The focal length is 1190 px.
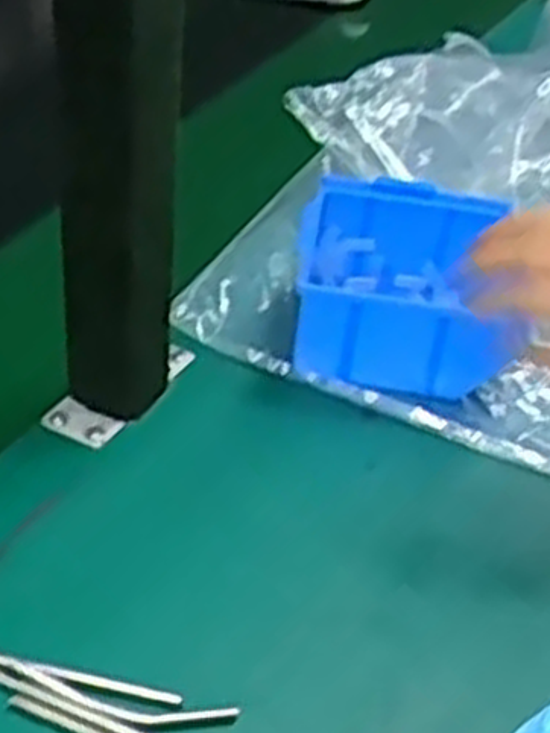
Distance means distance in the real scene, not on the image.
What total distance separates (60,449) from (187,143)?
727 millimetres

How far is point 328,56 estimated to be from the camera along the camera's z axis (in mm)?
1171

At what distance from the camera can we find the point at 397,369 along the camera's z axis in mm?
690

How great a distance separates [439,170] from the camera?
2.943 feet

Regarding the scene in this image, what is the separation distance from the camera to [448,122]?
938 millimetres

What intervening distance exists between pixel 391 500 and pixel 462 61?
49.1cm

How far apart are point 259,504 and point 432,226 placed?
229mm

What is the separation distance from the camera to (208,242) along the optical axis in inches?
53.69

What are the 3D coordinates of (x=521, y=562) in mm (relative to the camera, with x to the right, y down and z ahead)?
(128, 102, 614)

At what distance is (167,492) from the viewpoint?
621mm

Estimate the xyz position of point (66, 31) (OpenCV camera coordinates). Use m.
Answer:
(-0.093, -0.147, 0.547)

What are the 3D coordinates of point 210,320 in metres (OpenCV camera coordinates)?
(-0.039, -0.026, 0.723)

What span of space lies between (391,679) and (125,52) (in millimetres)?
310

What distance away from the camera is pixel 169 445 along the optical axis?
65.3 centimetres

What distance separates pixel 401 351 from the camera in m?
0.682

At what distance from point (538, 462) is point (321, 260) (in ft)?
0.649

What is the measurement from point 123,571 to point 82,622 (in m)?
0.039

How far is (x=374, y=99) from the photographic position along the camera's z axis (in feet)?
2.711
